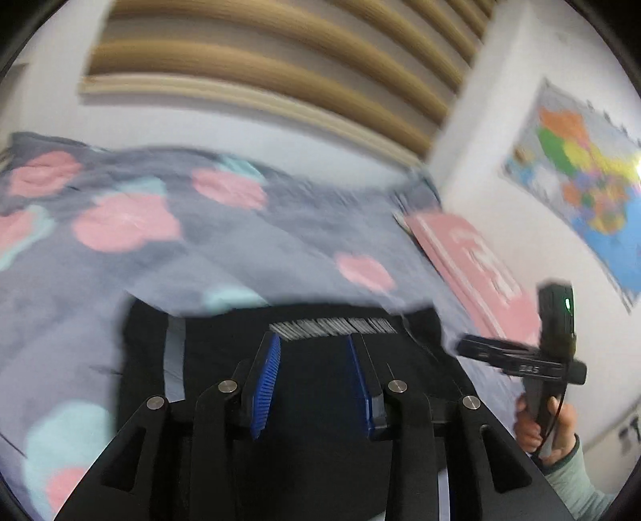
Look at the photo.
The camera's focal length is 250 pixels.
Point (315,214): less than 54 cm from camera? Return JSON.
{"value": false}

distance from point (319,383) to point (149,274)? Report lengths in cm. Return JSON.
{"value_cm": 31.3}

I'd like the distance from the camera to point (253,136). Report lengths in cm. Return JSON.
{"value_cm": 73.0}

